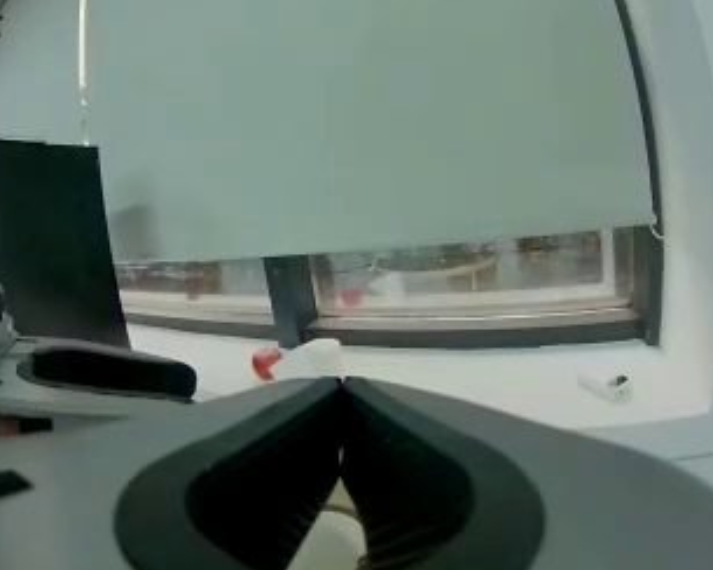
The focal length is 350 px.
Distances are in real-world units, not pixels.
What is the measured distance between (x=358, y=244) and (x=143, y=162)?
2.546ft

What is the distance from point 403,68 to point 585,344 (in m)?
0.739

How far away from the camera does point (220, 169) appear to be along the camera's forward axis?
872mm

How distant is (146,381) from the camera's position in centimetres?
19.6

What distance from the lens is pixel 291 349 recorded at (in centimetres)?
101.5

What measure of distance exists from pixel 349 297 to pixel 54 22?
1862 mm

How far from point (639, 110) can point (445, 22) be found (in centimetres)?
41.9

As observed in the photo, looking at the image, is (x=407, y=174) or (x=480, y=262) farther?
(x=480, y=262)

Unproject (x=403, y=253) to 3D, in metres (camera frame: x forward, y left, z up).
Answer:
(1.043, -0.139, 0.091)

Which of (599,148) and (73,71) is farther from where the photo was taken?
(73,71)

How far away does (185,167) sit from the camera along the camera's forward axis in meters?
0.920

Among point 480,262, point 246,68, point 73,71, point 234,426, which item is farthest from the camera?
point 73,71

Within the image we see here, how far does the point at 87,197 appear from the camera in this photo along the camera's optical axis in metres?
0.783

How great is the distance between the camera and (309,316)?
1.044 metres

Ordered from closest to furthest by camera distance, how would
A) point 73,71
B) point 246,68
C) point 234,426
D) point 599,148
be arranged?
point 234,426 < point 599,148 < point 246,68 < point 73,71

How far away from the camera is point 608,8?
0.453 metres

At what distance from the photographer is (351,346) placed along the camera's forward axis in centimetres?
99.6

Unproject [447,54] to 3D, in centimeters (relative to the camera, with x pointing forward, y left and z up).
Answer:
(59.3, -18.6, 44.9)

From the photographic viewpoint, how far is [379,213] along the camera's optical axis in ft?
2.444

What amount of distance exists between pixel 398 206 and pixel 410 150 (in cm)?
12.0

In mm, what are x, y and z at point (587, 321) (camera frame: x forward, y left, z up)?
(752, -533, -101)

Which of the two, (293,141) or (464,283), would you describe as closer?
(293,141)

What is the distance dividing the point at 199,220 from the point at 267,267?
24.2 cm
